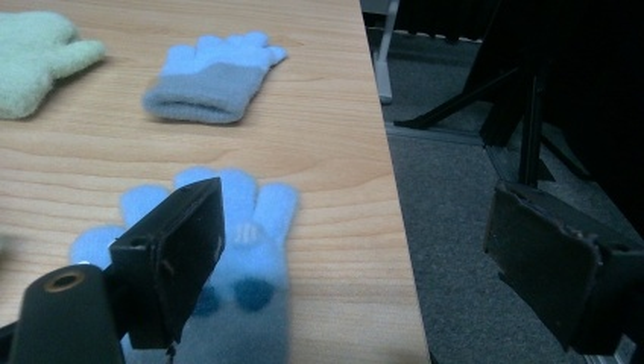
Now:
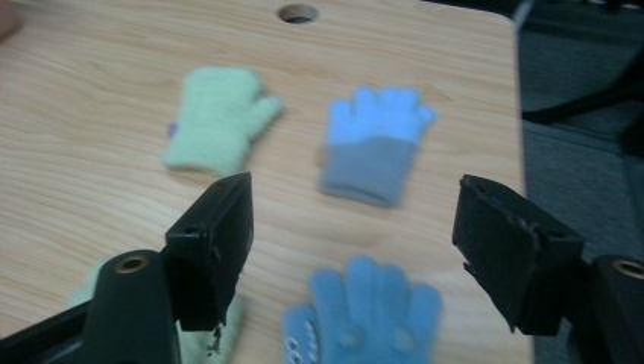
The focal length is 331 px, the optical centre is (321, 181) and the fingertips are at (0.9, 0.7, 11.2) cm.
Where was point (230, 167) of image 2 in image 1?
[17, 99]
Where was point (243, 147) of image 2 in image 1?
[42, 81]
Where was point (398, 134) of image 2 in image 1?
[245, 62]
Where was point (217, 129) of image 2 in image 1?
[3, 63]
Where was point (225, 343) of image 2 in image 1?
out of view
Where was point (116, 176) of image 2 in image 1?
out of view
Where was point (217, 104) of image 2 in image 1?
[6, 41]
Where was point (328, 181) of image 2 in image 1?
[154, 97]
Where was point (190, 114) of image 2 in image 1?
out of view
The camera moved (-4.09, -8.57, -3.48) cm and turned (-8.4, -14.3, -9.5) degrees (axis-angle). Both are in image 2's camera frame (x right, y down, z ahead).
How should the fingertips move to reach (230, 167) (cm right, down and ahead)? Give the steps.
Match in image 1: (17, 99)
Lens distortion: small
Without the rotation = (17, 99) rotated by (8.4, 14.3, 9.5) degrees = (150, 26)
Shift in y = 26 − 167 = -141 px
Pixels from centre = 26 − 181 = -155 px
Depth = (focal length × move down − pixels from centre × move ahead) ÷ shift = (331 × (-8.57) − (-155) × (-3.48)) ÷ (-141) = (-2836.67 − 539.4) ÷ (-141) = -3376.07 ÷ (-141) = 23.9 cm
Right of the camera = (x − centre x) × depth ÷ focal length = (230 − 321) × 23.9 ÷ 331 = -6.6 cm
Down from the camera = (y − centre y) × depth ÷ focal length = (167 − 181) × 23.9 ÷ 331 = -1.0 cm
From the fingertips = (right, down, depth) − fingertips = (-6.6, -1.0, 23.9) − (0.9, 0.7, 11.2) = (-7.5, -1.7, 12.7) cm
Is that point where the fingertips would close? no
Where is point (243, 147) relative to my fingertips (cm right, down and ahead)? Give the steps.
Match in image 1: (42, 81)
Lens distortion: small
Without the rotation = (42, 81) rotated by (8.4, 14.3, 9.5) degrees = (170, 10)
Shift in y = 10 − 147 = -137 px
Pixels from centre = 10 − 181 = -171 px
Depth = (focal length × move down − pixels from centre × move ahead) ÷ shift = (331 × (-8.57) − (-171) × (-3.48)) ÷ (-137) = (-2836.67 − 595.08) ÷ (-137) = -3431.75 ÷ (-137) = 25.0 cm
Right of the camera = (x − centre x) × depth ÷ focal length = (243 − 321) × 25.0 ÷ 331 = -5.9 cm
Down from the camera = (y − centre y) × depth ÷ focal length = (147 − 181) × 25.0 ÷ 331 = -2.6 cm
From the fingertips = (right, down, depth) − fingertips = (-5.9, -2.6, 25.0) − (0.9, 0.7, 11.2) = (-6.8, -3.3, 13.8) cm
Is that point where the fingertips would close? no
